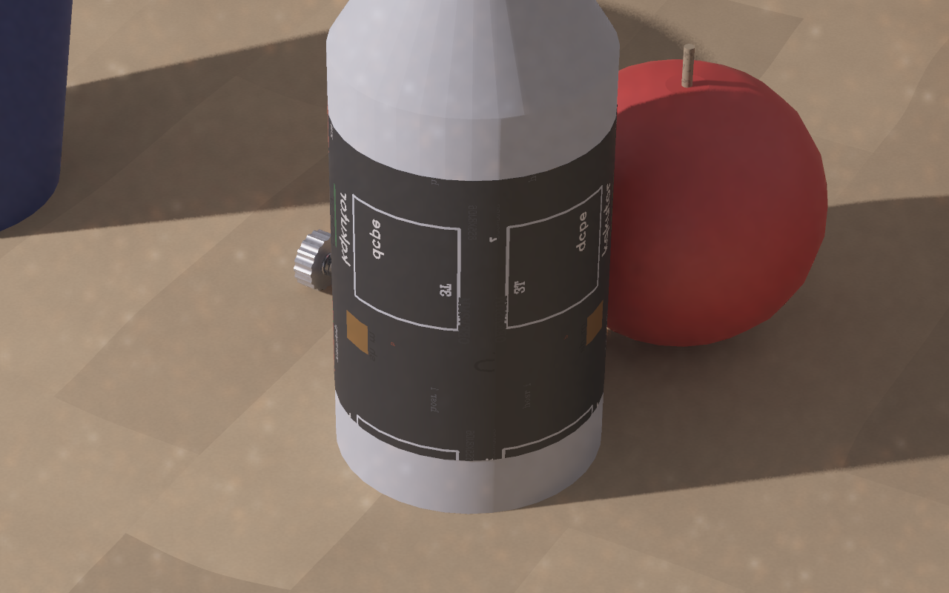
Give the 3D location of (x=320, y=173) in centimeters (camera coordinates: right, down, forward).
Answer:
(-4.1, -3.2, 70.0)

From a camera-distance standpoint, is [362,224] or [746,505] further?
[746,505]

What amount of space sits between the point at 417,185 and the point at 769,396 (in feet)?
0.410

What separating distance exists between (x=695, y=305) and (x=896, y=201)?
108 millimetres

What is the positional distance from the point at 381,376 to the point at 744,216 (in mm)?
92

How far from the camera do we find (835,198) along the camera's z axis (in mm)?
693

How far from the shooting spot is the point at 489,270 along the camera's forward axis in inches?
21.62

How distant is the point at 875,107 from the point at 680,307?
0.149 m

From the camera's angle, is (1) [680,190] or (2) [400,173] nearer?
(2) [400,173]

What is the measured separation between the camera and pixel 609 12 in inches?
30.46

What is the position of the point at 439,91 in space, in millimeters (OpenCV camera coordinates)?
(-7, -41, 528)

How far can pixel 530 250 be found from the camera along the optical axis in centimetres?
54.9

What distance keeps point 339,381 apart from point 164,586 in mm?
61

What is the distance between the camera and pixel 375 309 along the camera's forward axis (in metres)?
0.564

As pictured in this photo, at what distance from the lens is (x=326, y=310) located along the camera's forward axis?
64.9 centimetres

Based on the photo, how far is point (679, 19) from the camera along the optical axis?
77.1 cm

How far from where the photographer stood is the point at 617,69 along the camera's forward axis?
1.802ft

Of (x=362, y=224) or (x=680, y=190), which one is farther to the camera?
(x=680, y=190)

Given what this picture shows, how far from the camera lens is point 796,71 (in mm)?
747

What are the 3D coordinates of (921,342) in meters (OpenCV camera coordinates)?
(0.108, 0.011, 0.641)

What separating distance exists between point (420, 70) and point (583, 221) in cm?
5.1
